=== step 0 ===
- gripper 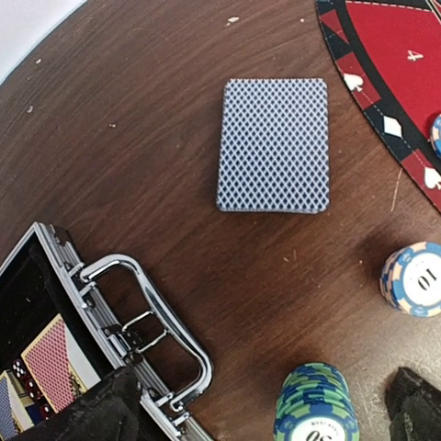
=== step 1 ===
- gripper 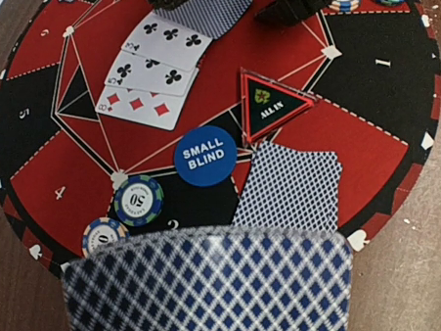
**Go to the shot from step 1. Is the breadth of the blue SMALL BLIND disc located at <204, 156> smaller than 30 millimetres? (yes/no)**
No

